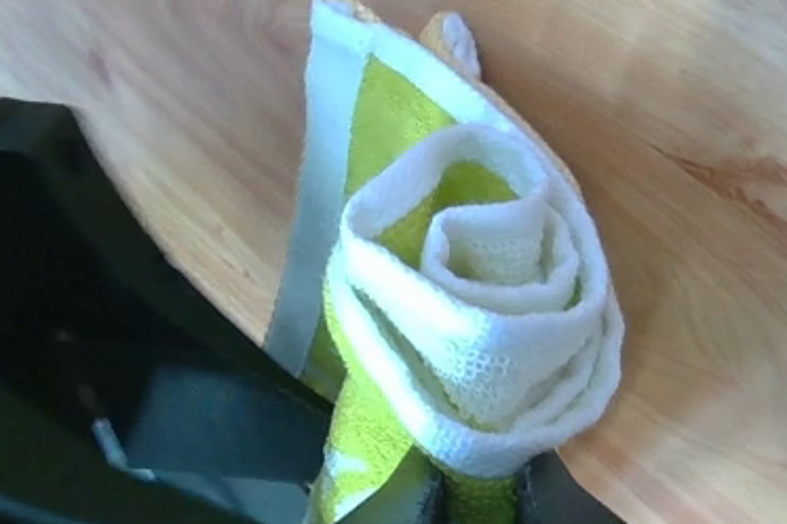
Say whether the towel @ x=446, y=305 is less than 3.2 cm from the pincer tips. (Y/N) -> N
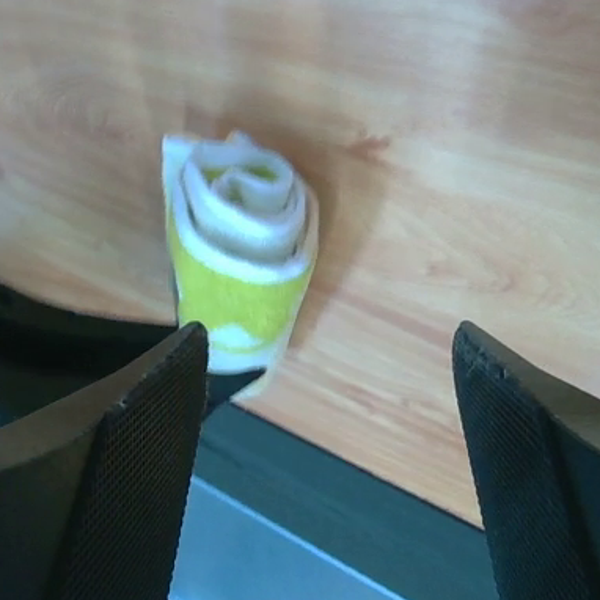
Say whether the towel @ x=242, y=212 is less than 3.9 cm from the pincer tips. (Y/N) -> N
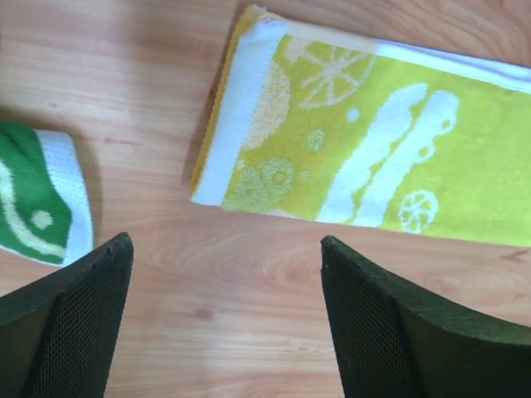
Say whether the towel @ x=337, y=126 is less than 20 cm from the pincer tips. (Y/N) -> Y
